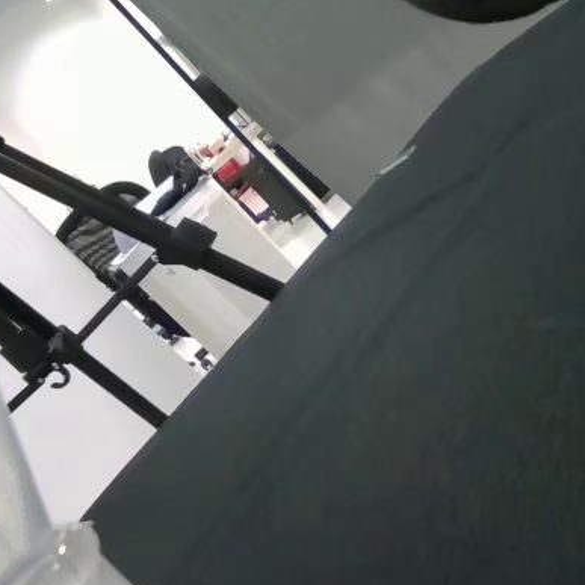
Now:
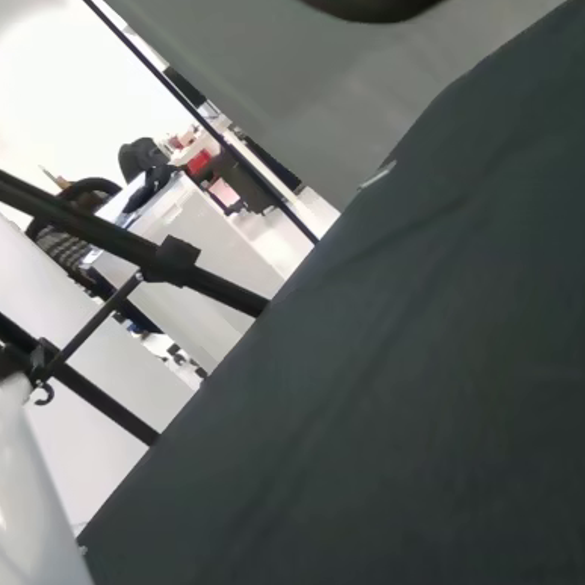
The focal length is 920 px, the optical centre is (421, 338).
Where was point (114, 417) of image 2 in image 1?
[131, 407]
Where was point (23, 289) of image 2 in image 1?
[51, 290]
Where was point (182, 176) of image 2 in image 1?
[209, 179]
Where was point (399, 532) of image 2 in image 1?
[396, 484]
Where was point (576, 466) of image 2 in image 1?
[577, 407]
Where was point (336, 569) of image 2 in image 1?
[331, 523]
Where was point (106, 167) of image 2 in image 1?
[137, 175]
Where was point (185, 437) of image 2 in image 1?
[194, 414]
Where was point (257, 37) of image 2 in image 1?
[284, 39]
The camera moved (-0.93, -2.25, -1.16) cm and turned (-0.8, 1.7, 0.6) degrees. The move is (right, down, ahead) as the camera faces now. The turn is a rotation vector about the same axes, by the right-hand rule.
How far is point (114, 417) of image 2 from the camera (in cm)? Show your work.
In image 1: (131, 407)
Lens distortion: small
With the camera's turn undone = (131, 407) rotated by (0.8, -1.7, -0.6) degrees = (102, 398)
Parallax in y = 398 - 417 = -19 px
Pixels from centre = 398 - 338 = 60 px
Depth = (focal length × move down - pixels from centre × move ahead) / parallax = (920 × (-2.25) - 60 × (-1.16)) / (-19) = (-2070 - (-69.6)) / (-19) = -2000.4 / (-19) = 105.3 cm
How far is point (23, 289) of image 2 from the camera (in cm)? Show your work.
In image 1: (51, 290)
Lens distortion: small
With the camera's turn undone = (51, 290) rotated by (0.8, -1.7, -0.6) degrees = (18, 281)
Parallax in y = 281 - 289 = -8 px, too small to triangulate
Estimated depth ≈ 262.9 cm
